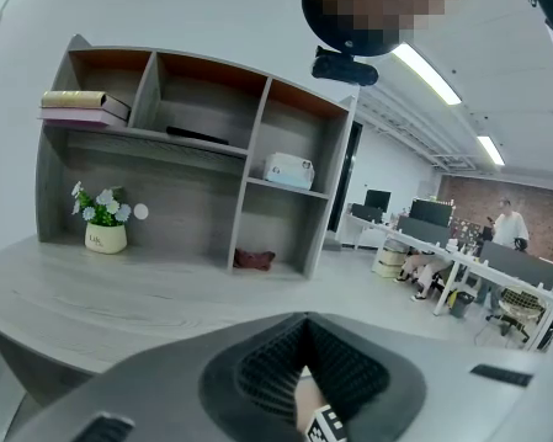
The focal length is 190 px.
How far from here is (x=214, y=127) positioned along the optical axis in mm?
512

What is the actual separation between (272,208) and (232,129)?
0.901ft

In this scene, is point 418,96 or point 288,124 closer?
point 288,124

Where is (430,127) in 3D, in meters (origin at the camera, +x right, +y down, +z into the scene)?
(2.675, -1.726, 2.417)

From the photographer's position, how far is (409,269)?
2169 millimetres

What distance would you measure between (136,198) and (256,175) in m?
0.38

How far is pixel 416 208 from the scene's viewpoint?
2.07 metres

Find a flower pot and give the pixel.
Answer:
[104,232]

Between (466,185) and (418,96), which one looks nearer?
(418,96)

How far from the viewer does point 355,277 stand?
88.89 inches

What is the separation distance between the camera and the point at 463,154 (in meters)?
2.69

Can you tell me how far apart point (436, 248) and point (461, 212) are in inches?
130.69

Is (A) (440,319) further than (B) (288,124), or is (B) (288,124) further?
(A) (440,319)

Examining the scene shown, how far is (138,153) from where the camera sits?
477 millimetres

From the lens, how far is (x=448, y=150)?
2.85 meters

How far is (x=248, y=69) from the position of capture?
393mm

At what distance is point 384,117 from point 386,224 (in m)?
2.18

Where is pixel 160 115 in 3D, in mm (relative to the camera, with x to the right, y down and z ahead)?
(-343, -304, 467)
